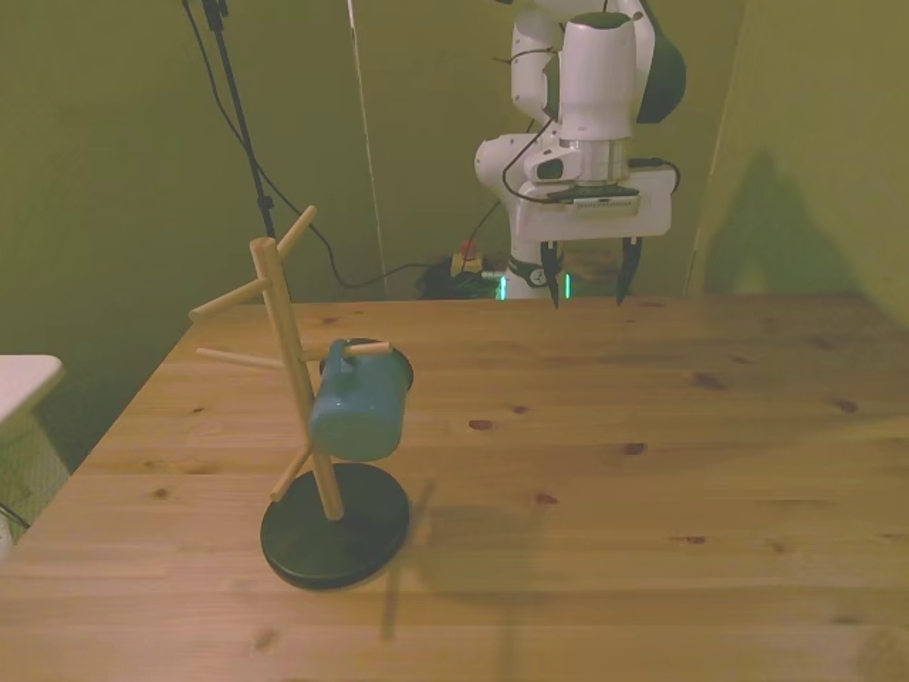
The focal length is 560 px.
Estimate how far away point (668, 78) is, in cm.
68.1
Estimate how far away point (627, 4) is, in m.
0.75
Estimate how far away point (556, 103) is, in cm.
68.3
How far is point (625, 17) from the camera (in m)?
0.61
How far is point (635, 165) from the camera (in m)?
0.69
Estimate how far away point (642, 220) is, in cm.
70.3
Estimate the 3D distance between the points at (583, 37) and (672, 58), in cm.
14.9
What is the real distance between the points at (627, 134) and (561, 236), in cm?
14.2
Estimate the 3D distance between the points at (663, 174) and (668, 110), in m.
0.09
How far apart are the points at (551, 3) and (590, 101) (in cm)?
29.3
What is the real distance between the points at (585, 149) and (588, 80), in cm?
7.3
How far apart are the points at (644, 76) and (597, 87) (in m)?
0.11
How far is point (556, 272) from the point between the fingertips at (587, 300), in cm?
6.7
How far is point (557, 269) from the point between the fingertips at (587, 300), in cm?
6.9
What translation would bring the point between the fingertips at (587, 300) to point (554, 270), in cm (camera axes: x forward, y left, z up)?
-2.9, 5.1, 3.8
